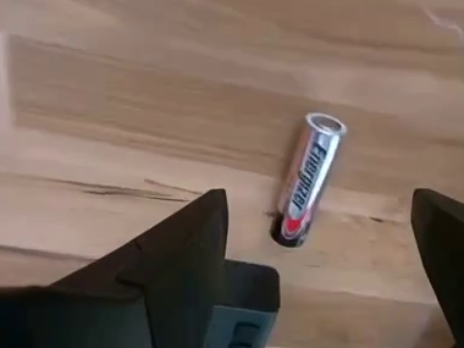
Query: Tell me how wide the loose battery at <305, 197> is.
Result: 1.6 centimetres
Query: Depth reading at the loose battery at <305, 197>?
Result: 14.4 centimetres
